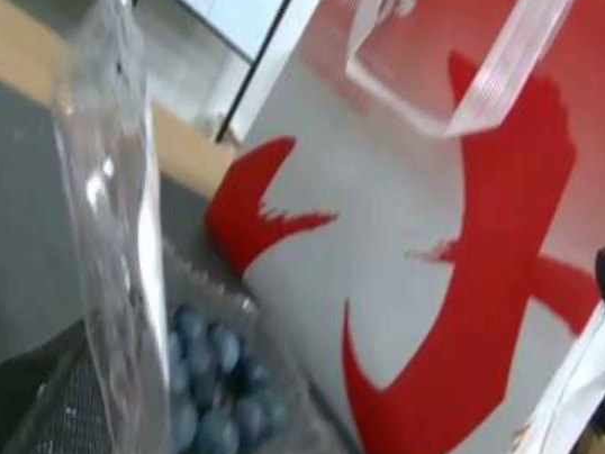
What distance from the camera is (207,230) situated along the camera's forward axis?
49.5 cm

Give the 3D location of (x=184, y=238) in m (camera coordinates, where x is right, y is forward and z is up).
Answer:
(-0.095, 0.448, -0.007)

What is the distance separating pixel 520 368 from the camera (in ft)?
1.03

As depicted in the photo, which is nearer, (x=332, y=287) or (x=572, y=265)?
(x=572, y=265)

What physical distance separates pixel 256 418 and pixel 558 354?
17.4 centimetres

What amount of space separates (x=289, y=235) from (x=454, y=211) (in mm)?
133

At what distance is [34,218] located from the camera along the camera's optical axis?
1.032 ft

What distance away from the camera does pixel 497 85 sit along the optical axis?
29.6 cm

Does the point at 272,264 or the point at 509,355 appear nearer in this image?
the point at 509,355

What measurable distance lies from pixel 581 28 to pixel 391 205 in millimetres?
140

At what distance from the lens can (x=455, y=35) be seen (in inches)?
14.00

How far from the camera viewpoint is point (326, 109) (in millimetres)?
421

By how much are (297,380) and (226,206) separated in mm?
146

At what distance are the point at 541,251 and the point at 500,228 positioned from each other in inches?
1.00

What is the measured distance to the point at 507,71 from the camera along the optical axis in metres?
0.30

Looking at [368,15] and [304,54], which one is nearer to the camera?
[368,15]

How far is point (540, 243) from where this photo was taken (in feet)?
1.04

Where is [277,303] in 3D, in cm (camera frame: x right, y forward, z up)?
(-1.9, 42.7, -4.5)

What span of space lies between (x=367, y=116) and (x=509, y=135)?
4.03 inches

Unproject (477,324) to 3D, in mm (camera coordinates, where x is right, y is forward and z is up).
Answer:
(108, 331, -45)

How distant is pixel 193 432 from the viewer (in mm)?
242
